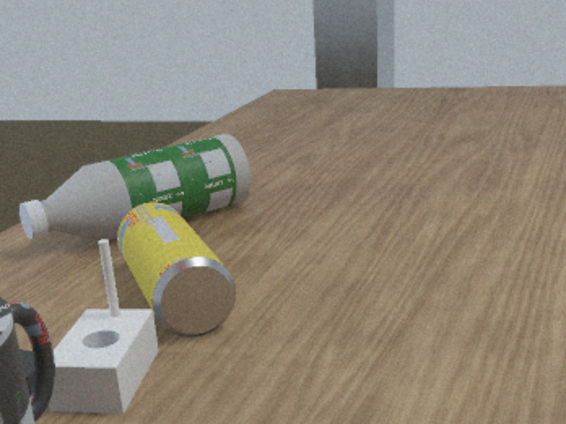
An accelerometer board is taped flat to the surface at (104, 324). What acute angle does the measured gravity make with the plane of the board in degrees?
About 87°

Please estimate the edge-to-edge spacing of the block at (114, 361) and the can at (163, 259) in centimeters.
About 0.6 centimeters

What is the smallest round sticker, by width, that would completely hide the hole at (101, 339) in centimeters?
About 2.1 centimeters

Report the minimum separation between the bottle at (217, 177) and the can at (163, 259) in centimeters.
About 5.2 centimeters

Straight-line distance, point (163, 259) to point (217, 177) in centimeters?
About 21.4 centimeters

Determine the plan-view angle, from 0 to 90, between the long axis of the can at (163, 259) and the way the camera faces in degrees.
About 20°

